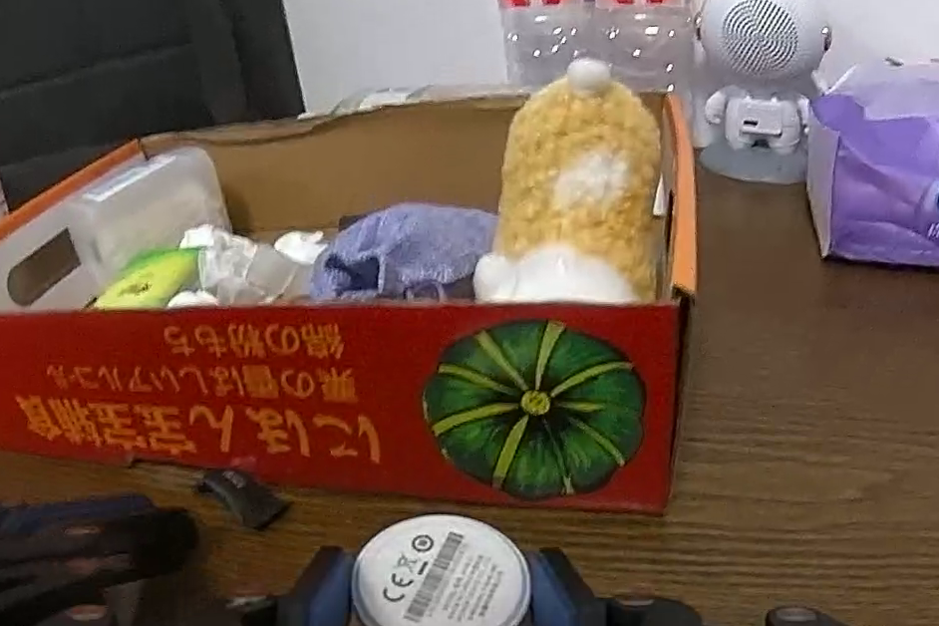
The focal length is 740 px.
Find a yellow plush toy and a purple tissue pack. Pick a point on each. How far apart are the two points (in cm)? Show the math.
Yellow plush toy: at (580, 168), depth ≈ 22.8 cm
Purple tissue pack: at (924, 168), depth ≈ 27.7 cm
Offset in the image plane ≈ 18.0 cm
Depth offset = 27.7 − 22.8 = 4.9 cm
Total distance = √(offset in the image plane² + depth offset²) = √(18.0² + 4.9²) = 18.7 cm
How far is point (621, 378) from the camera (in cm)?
17.9
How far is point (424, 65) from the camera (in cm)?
52.1
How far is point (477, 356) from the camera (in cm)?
18.7
